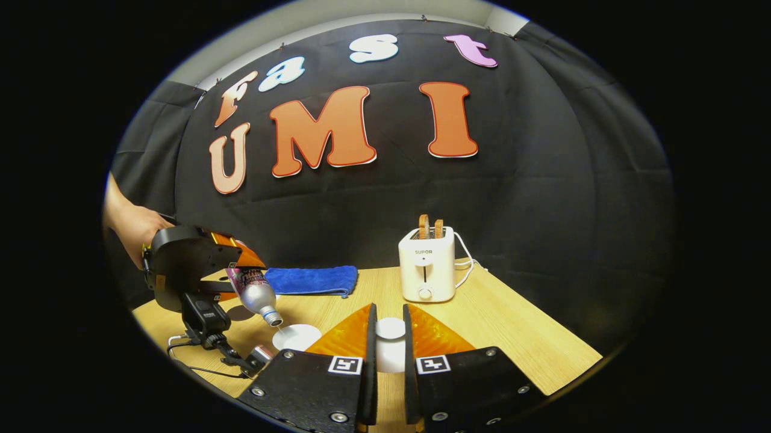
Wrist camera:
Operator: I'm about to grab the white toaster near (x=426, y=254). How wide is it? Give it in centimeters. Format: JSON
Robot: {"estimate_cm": 11.5}
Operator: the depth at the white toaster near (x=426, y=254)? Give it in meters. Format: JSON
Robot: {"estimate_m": 0.369}
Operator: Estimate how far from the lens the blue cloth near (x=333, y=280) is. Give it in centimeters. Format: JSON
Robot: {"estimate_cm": 52.8}
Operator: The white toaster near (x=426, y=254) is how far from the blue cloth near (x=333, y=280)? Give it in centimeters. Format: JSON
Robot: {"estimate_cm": 31.1}
